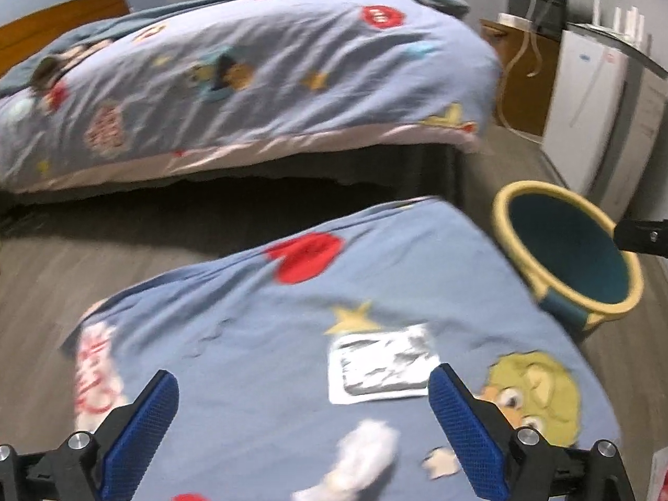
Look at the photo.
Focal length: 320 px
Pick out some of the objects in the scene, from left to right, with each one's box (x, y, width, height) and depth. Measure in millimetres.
- silver foil packet: [328, 324, 111, 80]; 275 mm
- wooden cabinet: [481, 20, 79, 116]; 1024 mm

